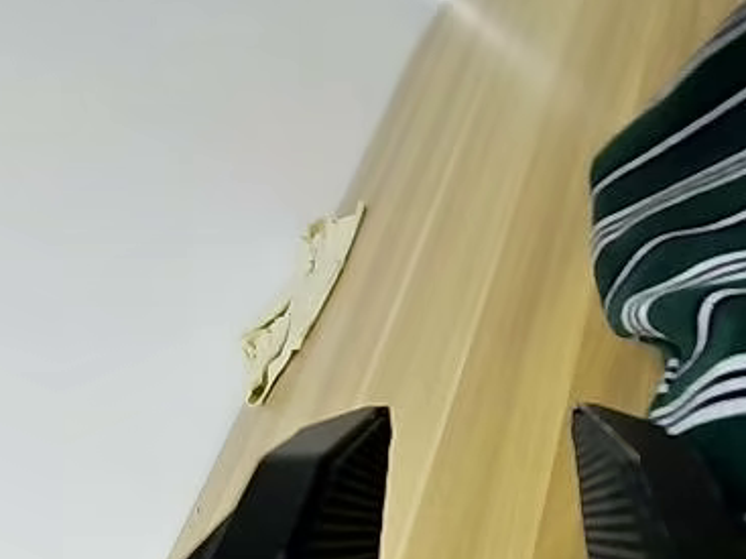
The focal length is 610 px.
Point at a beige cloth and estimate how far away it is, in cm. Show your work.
Location: (275, 340)
Edges: (248, 380), (346, 216)
Span in the image = √((346 - 248)² + (380 - 216)²) = 191 px
True span ≈ 21.0 cm
Distance = focal length × true span / span in the image = 610 × 21.0 / 191 = 67.1 cm
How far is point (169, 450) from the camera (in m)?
0.633
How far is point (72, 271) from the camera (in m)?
0.612
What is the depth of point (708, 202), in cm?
16.6
